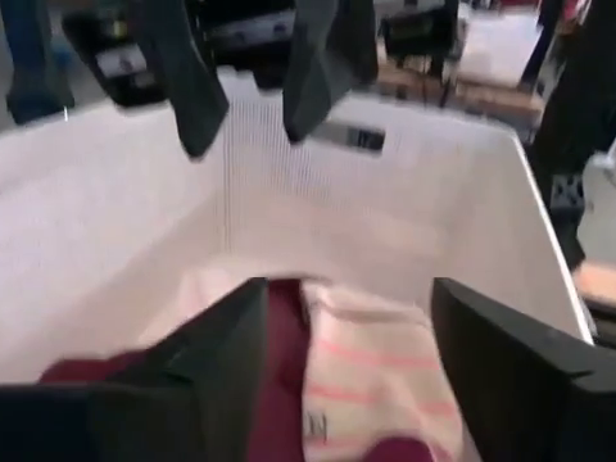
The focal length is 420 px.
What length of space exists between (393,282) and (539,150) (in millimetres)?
196

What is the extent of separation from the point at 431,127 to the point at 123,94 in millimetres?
260

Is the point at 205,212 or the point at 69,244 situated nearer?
the point at 69,244

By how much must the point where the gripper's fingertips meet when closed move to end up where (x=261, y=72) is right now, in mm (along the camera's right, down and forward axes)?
(-35, -101, 108)

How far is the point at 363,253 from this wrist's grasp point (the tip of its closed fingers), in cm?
34.4

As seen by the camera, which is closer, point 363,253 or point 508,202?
point 508,202

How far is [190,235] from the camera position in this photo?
0.42 m

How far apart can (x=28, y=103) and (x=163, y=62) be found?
43.1 cm

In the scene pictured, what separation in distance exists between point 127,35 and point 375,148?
0.25 metres

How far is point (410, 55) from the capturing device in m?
0.21

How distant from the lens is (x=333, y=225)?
44.5cm

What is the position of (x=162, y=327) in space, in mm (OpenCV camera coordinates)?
(-135, 90, 385)

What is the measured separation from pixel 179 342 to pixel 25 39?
0.55 metres

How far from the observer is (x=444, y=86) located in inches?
60.09

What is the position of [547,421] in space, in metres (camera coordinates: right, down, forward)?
(0.036, 0.029, 0.062)

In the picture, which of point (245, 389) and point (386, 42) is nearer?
point (245, 389)

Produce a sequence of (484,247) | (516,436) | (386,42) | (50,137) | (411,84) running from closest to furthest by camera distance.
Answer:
1. (516,436)
2. (386,42)
3. (50,137)
4. (484,247)
5. (411,84)

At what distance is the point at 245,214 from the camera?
0.47 metres

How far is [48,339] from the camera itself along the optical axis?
273mm

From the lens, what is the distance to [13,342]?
24.9 centimetres

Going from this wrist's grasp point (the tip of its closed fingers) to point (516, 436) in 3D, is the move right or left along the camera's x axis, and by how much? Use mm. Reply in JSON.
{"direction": "right", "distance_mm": 24}

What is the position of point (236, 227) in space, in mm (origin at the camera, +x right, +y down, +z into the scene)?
(-81, -4, 478)

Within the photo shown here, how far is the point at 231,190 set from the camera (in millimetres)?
458

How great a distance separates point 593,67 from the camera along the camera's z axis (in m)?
0.34

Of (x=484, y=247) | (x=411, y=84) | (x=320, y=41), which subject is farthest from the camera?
(x=411, y=84)

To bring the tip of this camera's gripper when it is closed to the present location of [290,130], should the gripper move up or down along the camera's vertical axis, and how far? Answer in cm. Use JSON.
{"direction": "up", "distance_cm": 5.2}

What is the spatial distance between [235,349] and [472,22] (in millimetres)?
1764
